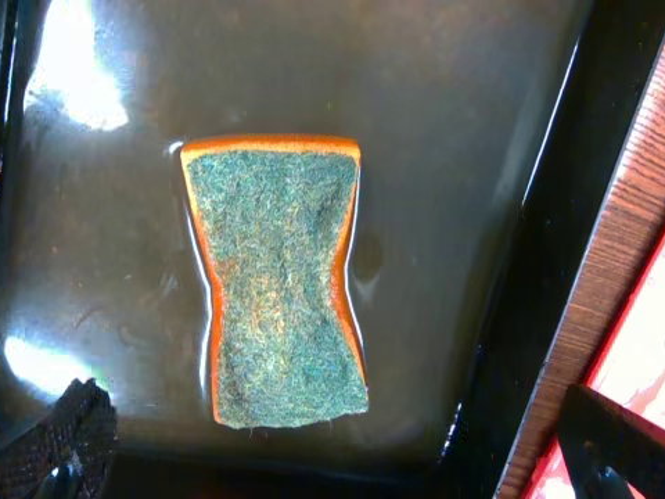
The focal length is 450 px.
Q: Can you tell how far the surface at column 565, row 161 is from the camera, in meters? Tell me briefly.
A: It's roughly 0.153m from the lens.
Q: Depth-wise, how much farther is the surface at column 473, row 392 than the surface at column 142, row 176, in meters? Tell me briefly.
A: The surface at column 473, row 392 is farther by 0.031m.
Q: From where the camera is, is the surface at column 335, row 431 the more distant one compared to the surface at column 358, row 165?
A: Yes.
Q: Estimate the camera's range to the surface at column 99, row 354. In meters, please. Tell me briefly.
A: About 0.159m.
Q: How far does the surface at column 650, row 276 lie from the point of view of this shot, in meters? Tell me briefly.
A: Maybe 0.191m.
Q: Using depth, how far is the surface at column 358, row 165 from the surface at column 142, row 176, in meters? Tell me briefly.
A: 0.071m
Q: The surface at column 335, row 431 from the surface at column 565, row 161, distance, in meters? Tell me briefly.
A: roughly 0.133m
